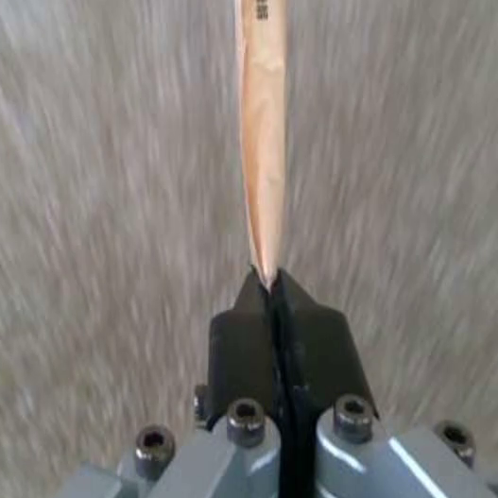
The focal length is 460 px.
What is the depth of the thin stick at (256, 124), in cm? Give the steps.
Physical size ≈ 1.5 cm
Endpoints: (239, 125), (286, 123)
Size in the image = √((286 − 239)² + (125 − 123)²) = 47 px
Distance = focal length × physical size ÷ size in the image = 460 × 1.5 ÷ 47 = 14.7 cm
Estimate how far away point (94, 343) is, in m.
0.152
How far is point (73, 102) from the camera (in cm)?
16.1
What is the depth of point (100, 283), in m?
0.154
